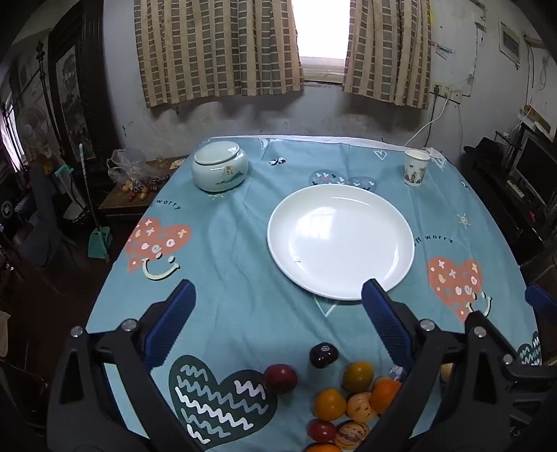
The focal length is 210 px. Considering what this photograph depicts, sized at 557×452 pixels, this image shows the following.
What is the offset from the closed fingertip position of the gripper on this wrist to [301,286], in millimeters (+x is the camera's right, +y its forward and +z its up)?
(32, 147, -54)

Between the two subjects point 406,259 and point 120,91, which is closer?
point 406,259

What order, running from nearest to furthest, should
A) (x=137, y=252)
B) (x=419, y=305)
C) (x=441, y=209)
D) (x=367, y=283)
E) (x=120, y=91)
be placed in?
(x=367, y=283) < (x=419, y=305) < (x=137, y=252) < (x=441, y=209) < (x=120, y=91)

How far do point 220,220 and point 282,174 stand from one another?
0.198 metres

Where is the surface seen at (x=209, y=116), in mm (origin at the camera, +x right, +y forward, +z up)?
(-392, 1066, 588)

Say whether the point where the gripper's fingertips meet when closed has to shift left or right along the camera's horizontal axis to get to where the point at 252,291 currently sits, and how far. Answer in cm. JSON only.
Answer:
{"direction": "left", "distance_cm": 3.8}

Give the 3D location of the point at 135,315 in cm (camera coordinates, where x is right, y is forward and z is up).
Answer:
(-22.8, 25.9, -15.2)

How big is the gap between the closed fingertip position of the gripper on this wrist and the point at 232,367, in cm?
18.7

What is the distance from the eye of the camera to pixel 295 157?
0.572 m

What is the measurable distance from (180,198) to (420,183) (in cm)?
60.2

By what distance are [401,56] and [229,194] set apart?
35.93 inches

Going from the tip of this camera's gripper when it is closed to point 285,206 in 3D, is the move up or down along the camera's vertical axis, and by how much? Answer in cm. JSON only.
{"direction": "up", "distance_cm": 6.2}

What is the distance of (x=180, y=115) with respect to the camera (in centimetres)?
106.0

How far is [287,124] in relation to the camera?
3.532 feet

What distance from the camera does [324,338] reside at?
24.8 cm

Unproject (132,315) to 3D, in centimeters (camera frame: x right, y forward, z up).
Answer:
(-23.5, 25.9, -15.2)

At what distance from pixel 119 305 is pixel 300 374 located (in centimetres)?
30.5

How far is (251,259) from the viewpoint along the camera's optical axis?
0.344 meters

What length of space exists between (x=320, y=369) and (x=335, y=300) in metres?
0.103

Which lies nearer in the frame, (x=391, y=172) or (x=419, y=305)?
(x=419, y=305)

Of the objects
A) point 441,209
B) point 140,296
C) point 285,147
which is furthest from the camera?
point 285,147

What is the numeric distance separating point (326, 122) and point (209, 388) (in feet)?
3.857

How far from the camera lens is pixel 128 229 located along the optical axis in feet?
3.361

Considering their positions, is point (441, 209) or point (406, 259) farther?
point (441, 209)

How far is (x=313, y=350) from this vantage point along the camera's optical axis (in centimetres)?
22.2

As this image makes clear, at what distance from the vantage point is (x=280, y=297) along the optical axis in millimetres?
295

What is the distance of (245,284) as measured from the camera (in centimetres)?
31.1
